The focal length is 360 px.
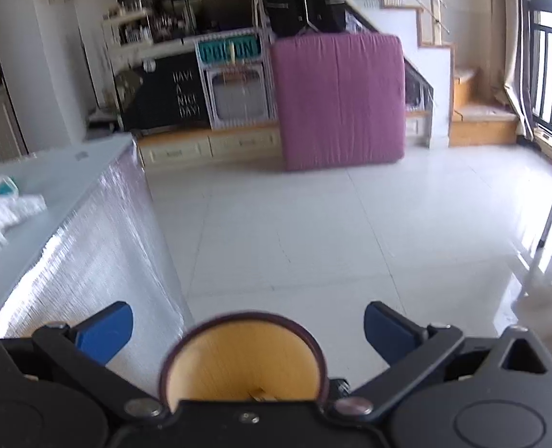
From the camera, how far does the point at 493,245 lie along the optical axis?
1.399 metres

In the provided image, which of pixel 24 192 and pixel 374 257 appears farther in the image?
pixel 374 257

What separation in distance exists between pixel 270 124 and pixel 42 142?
1668 millimetres

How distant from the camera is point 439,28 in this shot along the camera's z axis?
183.8 cm

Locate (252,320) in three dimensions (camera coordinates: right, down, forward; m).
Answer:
(-0.037, 0.160, 0.582)

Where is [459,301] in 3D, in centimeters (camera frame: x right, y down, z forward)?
(68.3, 28.6, 118.5)

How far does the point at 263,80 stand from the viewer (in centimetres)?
202.0

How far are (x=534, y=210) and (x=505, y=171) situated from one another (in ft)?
1.445

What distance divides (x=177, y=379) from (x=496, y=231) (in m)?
1.547

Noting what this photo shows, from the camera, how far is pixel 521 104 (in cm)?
213.2

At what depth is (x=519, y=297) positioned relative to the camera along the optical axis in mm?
1136

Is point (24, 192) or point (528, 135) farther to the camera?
point (528, 135)

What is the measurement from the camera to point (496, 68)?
7.391ft

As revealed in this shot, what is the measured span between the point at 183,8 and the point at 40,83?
1109mm

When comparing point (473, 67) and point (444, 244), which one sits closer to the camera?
point (444, 244)

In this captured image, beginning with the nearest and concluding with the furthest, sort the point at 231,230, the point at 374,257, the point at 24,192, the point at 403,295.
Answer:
the point at 24,192 → the point at 403,295 → the point at 374,257 → the point at 231,230

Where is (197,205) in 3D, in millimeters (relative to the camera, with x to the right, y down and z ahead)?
(-432, -104, 1949)

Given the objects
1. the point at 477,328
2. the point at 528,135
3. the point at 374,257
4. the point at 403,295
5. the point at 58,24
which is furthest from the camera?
the point at 528,135

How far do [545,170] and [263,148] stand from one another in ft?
6.333

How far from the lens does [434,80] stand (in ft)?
6.585

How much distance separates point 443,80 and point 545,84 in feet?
3.021

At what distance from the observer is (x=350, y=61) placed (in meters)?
1.784

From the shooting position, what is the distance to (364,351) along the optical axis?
108.0 centimetres
